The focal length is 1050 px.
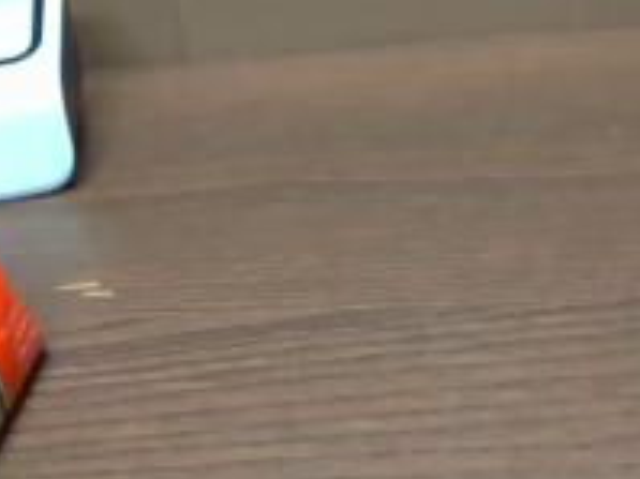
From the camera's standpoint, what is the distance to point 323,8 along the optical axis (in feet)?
1.998

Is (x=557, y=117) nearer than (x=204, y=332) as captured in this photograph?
No

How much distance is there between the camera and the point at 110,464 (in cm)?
35.2

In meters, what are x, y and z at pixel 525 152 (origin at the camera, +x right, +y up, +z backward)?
(0.095, 0.041, -0.487)

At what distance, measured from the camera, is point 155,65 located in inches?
25.13

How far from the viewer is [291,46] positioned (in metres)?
0.624

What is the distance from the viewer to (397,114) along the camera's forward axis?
1.769 feet

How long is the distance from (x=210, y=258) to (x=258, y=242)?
22 mm

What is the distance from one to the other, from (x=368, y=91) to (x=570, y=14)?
0.426 feet

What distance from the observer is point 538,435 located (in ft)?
1.110

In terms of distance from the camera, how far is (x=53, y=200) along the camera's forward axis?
0.507 meters

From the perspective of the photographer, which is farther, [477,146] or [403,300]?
[477,146]

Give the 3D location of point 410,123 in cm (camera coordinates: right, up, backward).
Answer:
(4.5, 5.9, -52.7)

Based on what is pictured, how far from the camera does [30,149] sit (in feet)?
1.634

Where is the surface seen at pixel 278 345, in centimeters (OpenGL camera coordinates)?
(-1.6, -3.9, -39.4)

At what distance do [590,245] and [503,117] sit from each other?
0.394ft

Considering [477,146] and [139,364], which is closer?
[139,364]

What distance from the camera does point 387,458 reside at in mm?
338

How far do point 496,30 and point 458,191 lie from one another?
0.175m

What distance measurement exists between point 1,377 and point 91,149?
210mm

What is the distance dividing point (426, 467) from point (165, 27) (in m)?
0.377
